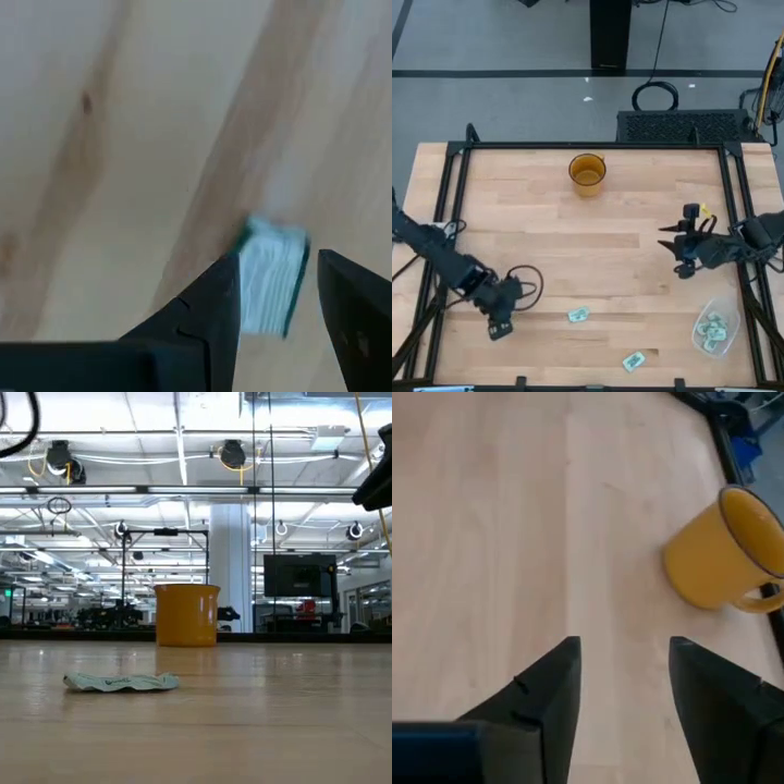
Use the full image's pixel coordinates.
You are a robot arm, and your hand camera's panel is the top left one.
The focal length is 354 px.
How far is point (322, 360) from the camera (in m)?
0.198
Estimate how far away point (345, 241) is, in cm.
18.4
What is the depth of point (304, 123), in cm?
15.7
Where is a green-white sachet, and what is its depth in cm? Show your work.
Location: (273, 275)
Opposite edges: (251, 333), (278, 224)
Span in the image = sqrt((278 - 251)^2 + (333 - 224)^2) = 112 px
Actual span: about 5.4 cm
Depth = focal length * actual span / span in the image = 354 * 5.4 / 112 = 17.1 cm
